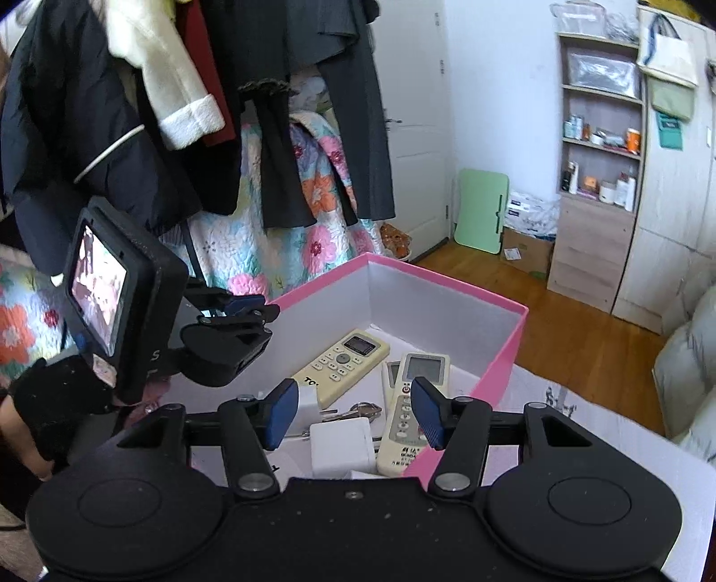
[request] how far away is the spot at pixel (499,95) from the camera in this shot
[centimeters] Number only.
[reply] 164.6
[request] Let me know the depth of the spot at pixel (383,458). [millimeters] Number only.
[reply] 247
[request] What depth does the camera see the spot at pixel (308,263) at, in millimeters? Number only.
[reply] 1121
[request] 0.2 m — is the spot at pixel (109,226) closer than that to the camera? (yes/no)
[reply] Yes.
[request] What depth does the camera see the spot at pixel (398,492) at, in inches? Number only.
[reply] 2.2
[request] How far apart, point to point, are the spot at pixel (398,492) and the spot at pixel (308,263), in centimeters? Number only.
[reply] 109.6
